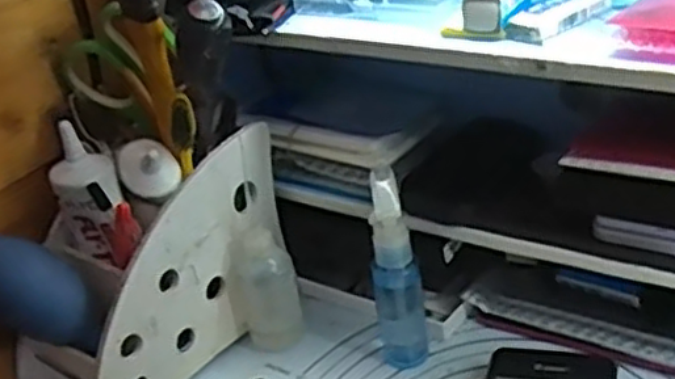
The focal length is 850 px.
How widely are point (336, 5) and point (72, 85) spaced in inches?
6.51

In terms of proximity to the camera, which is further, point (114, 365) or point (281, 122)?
point (281, 122)

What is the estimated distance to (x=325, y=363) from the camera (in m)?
0.565

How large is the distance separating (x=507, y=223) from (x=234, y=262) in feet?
0.592

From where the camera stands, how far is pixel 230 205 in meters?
0.550

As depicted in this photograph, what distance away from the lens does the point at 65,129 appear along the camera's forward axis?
0.496 m

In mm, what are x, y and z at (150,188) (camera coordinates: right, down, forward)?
(-109, 1, 510)

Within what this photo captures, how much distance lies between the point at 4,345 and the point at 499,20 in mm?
348

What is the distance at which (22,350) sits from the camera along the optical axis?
0.527 metres

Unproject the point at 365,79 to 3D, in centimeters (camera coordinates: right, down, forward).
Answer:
(2.1, -7.5, 59.9)

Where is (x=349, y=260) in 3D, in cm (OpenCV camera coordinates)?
(1.0, 5.3, 62.3)

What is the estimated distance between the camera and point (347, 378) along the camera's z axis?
0.550 meters

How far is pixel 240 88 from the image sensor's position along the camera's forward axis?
602 mm

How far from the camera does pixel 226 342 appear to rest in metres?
0.580

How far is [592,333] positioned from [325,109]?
0.238 m

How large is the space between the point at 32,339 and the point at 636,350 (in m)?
0.372

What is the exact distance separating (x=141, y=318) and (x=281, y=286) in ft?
0.328

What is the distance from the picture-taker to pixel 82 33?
0.527m

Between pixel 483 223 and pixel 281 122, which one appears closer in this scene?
pixel 483 223

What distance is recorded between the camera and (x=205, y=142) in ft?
1.734

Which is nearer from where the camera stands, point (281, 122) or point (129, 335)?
point (129, 335)
